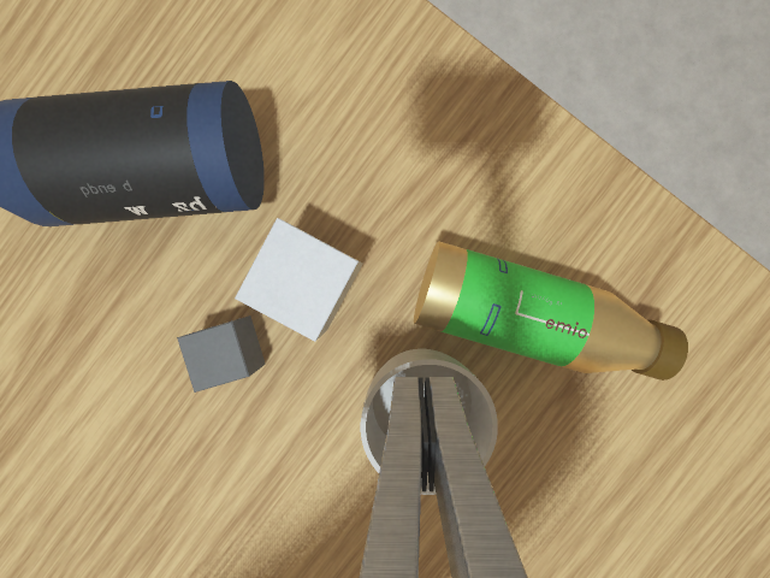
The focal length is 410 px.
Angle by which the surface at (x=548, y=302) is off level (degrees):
18
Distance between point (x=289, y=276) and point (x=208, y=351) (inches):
2.4
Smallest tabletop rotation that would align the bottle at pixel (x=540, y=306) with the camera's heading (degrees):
77
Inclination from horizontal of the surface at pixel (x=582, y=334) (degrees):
7
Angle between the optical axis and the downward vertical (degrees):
2
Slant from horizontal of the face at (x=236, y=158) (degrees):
90
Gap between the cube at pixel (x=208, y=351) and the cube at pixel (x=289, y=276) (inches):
0.6
